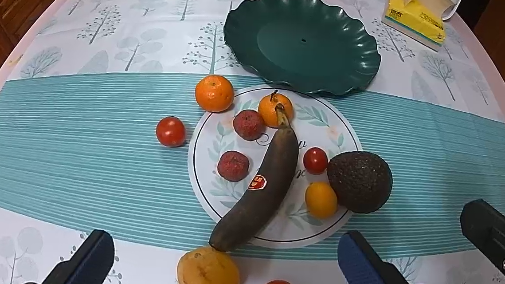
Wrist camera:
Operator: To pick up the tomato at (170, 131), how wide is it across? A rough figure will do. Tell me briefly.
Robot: In reality, the tomato at (170, 131) is 32mm wide.
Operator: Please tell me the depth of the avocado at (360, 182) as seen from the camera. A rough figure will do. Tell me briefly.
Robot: The avocado at (360, 182) lies at roughly 225mm from the camera.
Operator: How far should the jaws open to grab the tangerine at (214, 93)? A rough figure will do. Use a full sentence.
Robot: The span of the tangerine at (214, 93) from edge to edge is 45mm.
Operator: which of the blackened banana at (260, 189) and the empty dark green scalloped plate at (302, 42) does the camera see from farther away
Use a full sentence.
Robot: Of the blackened banana at (260, 189) and the empty dark green scalloped plate at (302, 42), the camera is farther from the empty dark green scalloped plate.
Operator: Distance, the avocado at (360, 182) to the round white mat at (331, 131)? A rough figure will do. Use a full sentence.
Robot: Going straight from the avocado at (360, 182) to the round white mat at (331, 131) covers 97mm.
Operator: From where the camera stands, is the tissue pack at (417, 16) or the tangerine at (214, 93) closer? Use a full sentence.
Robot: Of the tissue pack at (417, 16) and the tangerine at (214, 93), nearest the camera position is the tangerine.
